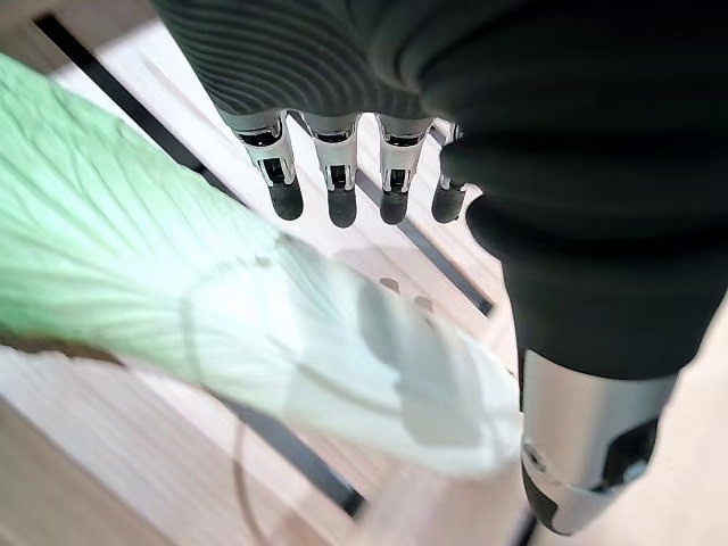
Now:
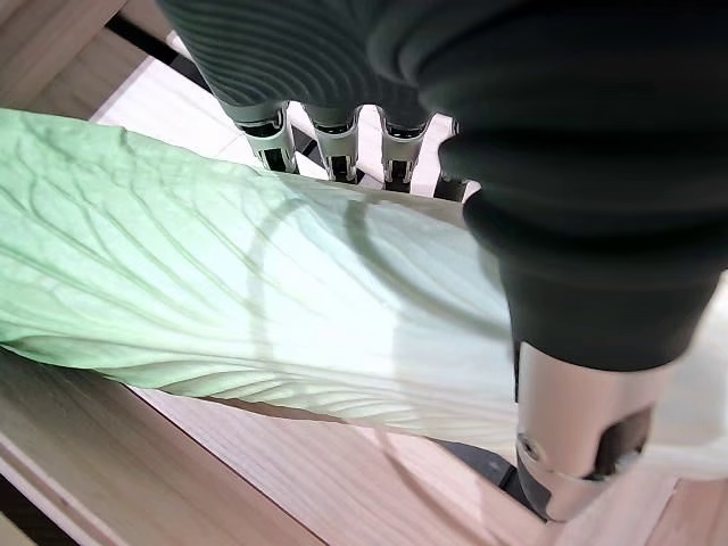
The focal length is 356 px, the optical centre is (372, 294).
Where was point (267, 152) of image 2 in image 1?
moved
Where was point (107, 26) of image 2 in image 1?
[39, 26]
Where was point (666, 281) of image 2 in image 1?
on the gripper
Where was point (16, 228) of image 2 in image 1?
out of view
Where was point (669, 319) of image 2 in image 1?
on the gripper
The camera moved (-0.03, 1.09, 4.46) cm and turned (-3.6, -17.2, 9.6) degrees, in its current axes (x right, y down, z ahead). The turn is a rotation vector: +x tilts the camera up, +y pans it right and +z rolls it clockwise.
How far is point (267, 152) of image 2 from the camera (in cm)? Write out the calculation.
Match in image 1: it moved, so can't triangulate
Depth ≈ 12.8 cm
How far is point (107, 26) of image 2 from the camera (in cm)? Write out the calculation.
Match in image 1: (39, 26)
Lens distortion: too large to triangulate
Depth ≈ 20.2 cm
